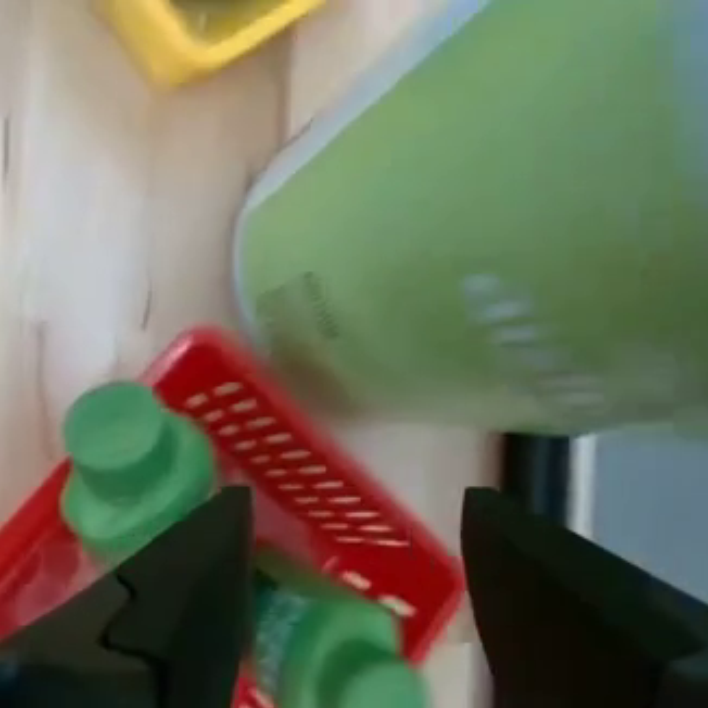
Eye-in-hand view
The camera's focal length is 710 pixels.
Query: When the round cap seen at (x=381, y=704) is pulled away from the green bottle seen at (x=144, y=474), which side of the round cap seen at (x=381, y=704) goes first, left or right?
Result: right
Query: When shrinking the frame from the right edge only, which survives the crop longest, the round cap seen at (x=381, y=704) or the green bottle seen at (x=144, y=474)?
Result: the green bottle
Query: If the photo is rotated 90 degrees clockwise, which ends up farther left: the round cap seen at (x=381, y=704) or the green bottle seen at (x=144, y=474)?
Result: the round cap
